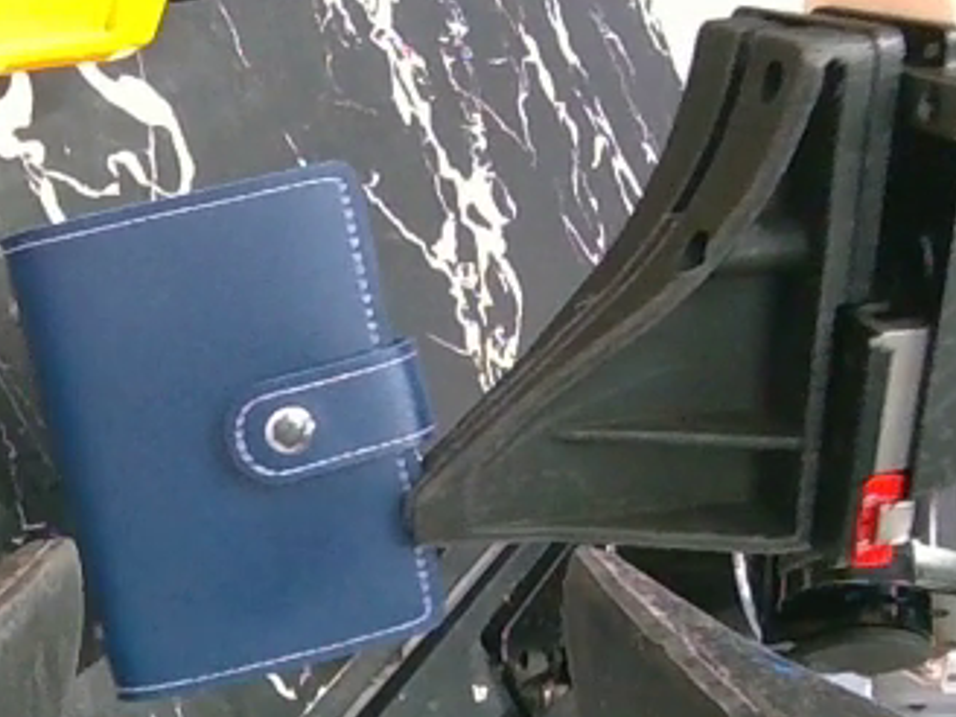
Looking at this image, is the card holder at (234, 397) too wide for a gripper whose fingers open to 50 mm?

yes

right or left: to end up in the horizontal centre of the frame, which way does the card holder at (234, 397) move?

right

